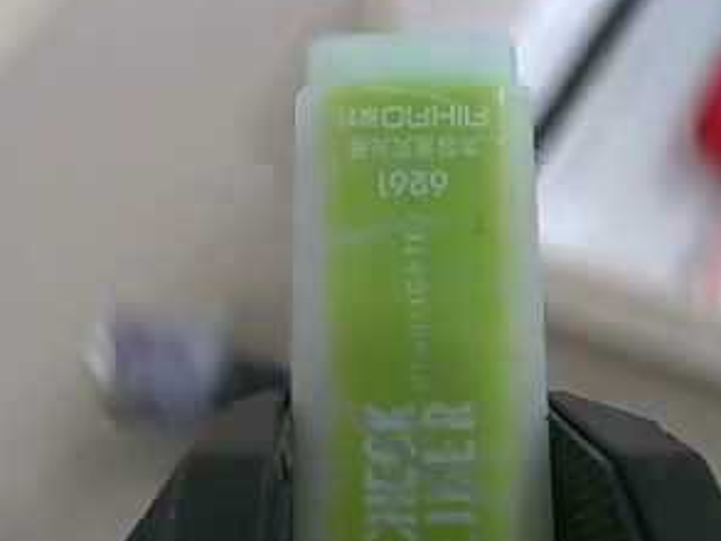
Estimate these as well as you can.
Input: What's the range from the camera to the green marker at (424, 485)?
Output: Somewhere near 8.4 centimeters.
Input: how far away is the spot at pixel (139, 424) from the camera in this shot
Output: Estimated at 18.7 centimeters.
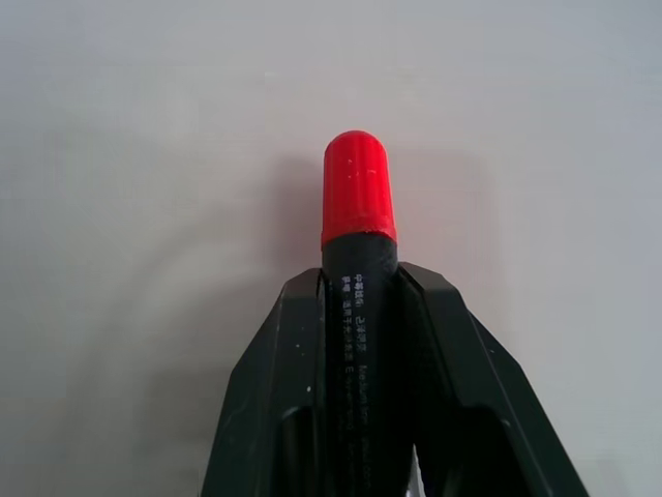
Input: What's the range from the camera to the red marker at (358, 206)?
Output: Somewhere near 9.2 centimeters.
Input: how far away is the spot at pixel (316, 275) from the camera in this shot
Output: Estimated at 8.7 centimeters.
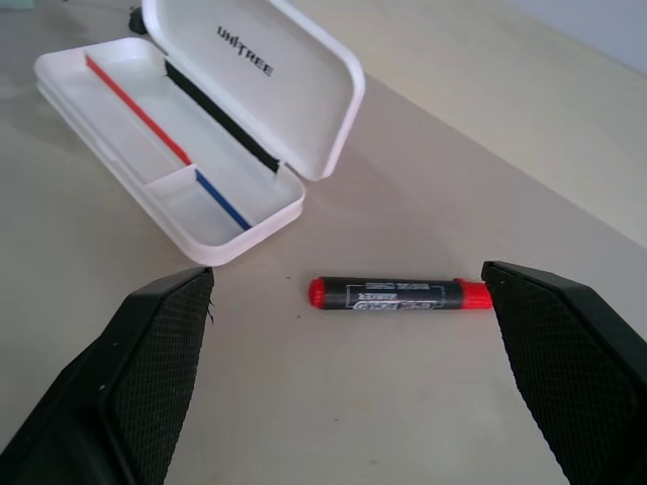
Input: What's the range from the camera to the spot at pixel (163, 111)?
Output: Somewhere near 29.2 centimeters.
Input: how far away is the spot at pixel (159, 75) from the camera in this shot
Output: Estimated at 31.4 centimeters.
